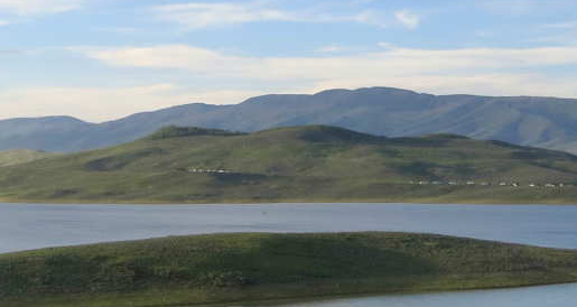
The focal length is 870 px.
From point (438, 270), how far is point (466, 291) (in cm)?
512

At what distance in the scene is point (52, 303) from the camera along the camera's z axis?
5205 cm

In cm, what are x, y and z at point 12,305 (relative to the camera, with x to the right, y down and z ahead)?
(-1666, 920, 5123)

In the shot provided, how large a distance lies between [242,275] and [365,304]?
9.29 metres

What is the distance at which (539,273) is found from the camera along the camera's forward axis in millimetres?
65781

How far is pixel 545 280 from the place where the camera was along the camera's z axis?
64.5 m

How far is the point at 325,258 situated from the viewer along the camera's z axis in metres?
65.5

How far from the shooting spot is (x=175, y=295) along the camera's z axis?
184 feet

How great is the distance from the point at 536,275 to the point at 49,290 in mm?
35639

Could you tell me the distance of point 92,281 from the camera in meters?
55.7

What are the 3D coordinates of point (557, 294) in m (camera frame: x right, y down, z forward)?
(17.97, 9.49, 58.52)

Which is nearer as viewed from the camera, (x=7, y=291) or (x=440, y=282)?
(x=7, y=291)

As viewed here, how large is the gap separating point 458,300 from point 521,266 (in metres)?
12.9

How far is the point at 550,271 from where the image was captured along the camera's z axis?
2629 inches

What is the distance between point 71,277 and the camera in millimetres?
55955

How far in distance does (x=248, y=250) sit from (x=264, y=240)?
11.7ft

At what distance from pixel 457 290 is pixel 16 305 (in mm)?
29959

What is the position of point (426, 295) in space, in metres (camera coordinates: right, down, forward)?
(9.41, 9.77, 59.46)

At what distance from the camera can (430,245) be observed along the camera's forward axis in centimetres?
7071
